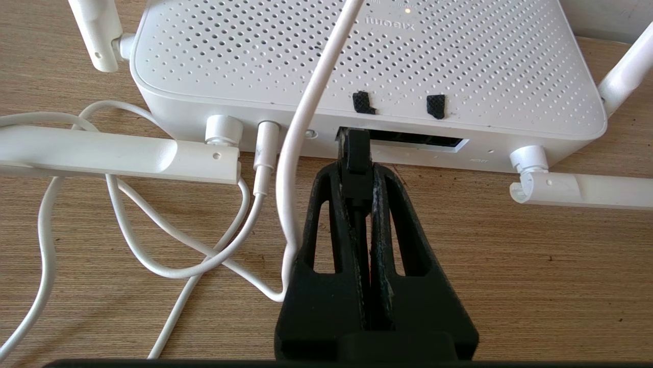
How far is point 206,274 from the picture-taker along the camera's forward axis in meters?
0.136

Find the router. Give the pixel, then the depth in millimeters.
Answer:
[367,67], 144 millimeters

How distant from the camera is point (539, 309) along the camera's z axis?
0.490 feet

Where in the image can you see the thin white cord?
(306, 118)

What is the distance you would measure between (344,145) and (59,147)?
4.20 inches

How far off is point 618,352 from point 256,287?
0.163 metres

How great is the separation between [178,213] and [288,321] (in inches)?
3.70

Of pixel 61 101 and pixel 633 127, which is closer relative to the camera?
pixel 61 101

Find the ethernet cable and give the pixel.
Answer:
(355,153)

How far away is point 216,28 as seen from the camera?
5.54 inches

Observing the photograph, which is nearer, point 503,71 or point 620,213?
point 503,71

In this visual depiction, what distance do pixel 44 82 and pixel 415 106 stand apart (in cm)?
18.2

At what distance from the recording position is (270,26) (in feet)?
0.477

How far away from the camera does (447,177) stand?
171 millimetres

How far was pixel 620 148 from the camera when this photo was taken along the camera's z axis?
0.198 m

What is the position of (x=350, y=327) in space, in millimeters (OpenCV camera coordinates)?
(5, 30, 71)

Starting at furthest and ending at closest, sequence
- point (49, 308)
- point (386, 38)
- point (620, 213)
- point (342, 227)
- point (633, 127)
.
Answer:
point (633, 127), point (620, 213), point (386, 38), point (49, 308), point (342, 227)

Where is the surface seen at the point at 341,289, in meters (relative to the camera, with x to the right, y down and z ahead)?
(0.003, 0.024, 0.080)

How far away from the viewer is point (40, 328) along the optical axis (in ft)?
0.395

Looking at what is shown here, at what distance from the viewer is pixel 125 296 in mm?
128
